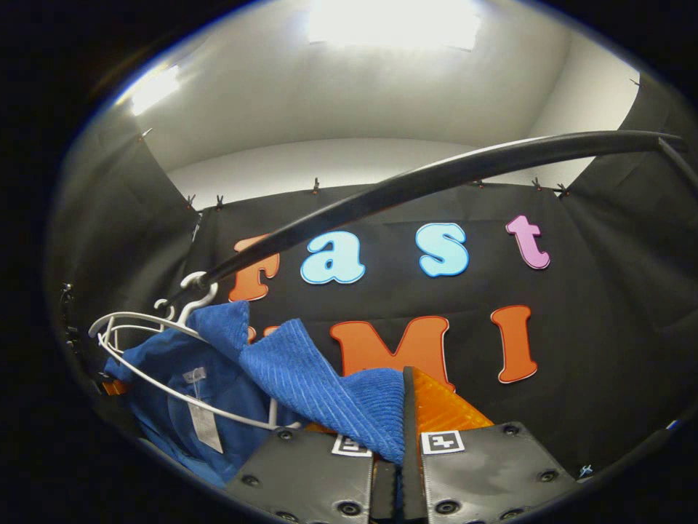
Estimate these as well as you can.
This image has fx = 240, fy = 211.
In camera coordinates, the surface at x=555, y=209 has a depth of 935 mm.
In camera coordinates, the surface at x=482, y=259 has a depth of 783 mm.
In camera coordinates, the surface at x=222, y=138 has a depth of 1941 mm.
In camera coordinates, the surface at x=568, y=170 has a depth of 1295 mm.
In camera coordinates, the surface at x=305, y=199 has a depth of 1160 mm.
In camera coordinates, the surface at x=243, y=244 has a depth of 1021 mm.
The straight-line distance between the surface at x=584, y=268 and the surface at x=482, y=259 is 606 mm.
